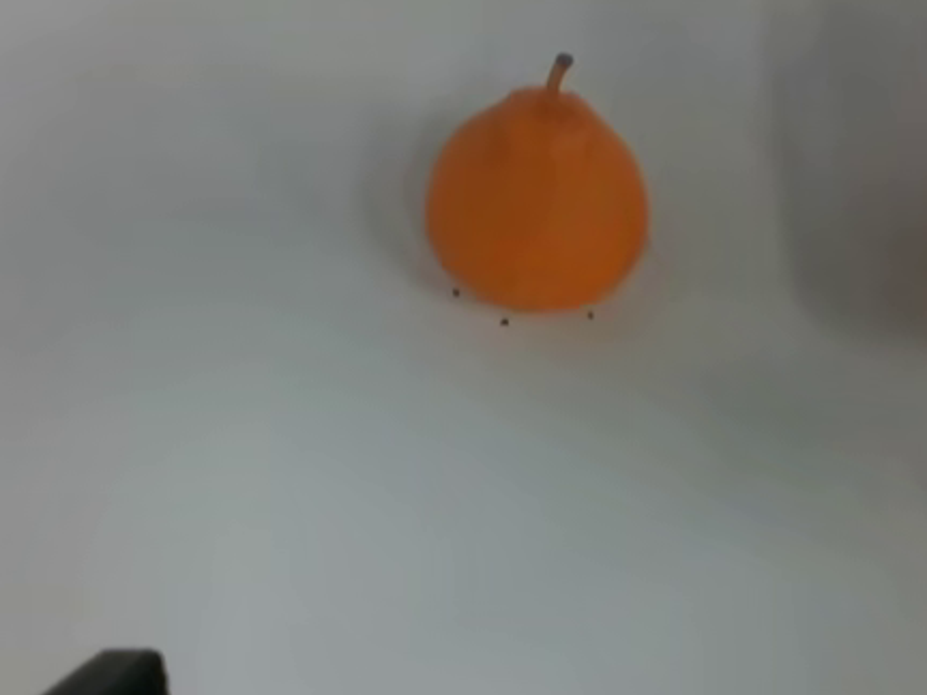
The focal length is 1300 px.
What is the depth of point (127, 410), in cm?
48.1
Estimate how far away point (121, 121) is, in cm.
53.9
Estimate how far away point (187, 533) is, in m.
0.46
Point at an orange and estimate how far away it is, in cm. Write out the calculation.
Position in the image: (537, 202)
Opposite edges: (443, 267), (628, 146)
Apparent span = √((628 − 443)² + (267 − 146)²) = 221 px
Physical span ≈ 8.3 cm
Depth = focal length × physical span / apparent span = 1300 × 8.3 / 221 = 48.8 cm
